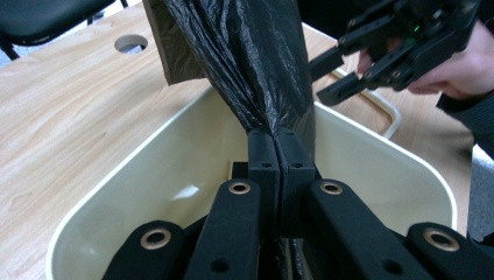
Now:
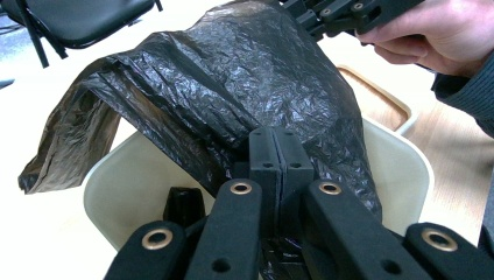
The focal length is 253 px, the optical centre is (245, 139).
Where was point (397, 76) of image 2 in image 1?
hidden
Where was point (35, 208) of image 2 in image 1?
out of view
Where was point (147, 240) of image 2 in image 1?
on the gripper
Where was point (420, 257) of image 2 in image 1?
on the gripper
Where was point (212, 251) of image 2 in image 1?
on the gripper
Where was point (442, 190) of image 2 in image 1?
hidden
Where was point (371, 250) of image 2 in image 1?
on the gripper
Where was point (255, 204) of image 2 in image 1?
on the gripper
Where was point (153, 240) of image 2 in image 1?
on the gripper
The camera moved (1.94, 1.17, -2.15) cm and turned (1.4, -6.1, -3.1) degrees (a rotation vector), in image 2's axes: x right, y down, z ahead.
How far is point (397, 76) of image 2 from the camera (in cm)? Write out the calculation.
In image 1: hidden, so can't triangulate
Depth by eye ≈ 41.8 cm
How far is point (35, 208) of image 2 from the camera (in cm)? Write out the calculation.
In image 1: out of view, so can't triangulate
Depth by eye ≈ 26.5 cm
